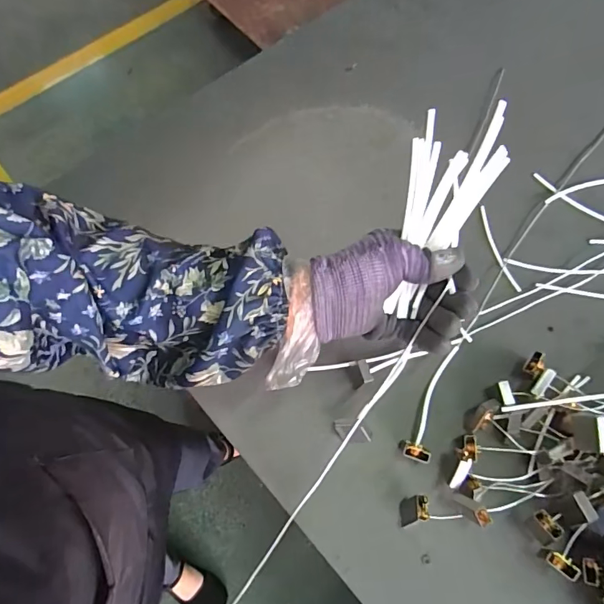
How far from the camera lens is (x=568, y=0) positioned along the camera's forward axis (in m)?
0.791

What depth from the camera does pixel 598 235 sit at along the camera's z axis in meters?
0.598

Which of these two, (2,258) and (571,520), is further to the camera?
(571,520)

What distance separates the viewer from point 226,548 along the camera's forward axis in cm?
106.7

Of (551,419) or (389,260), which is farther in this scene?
(551,419)

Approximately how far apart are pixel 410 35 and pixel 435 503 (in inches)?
28.08

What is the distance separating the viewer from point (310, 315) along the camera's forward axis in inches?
12.44

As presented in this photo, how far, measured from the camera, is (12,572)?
0.205 meters

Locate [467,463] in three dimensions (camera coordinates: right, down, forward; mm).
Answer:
(163, 160, 437)

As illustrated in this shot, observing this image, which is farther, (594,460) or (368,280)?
(594,460)

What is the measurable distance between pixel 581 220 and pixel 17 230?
63.7cm

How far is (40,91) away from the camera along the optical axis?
190.6 centimetres

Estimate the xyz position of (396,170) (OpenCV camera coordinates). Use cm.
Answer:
(13.5, -18.6, 66.0)

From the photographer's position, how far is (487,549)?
1.486 feet

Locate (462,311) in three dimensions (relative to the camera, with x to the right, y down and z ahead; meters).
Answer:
(0.116, 0.007, 0.328)

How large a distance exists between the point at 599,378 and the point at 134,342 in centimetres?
51.2

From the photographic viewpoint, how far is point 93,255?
0.315 metres

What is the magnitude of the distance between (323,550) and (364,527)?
0.049 meters

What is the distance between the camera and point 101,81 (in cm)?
187.2

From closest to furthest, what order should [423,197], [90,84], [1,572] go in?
[1,572] < [423,197] < [90,84]

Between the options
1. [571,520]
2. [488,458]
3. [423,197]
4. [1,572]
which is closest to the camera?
[1,572]

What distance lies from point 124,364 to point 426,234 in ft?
0.896

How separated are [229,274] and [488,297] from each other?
0.364 metres
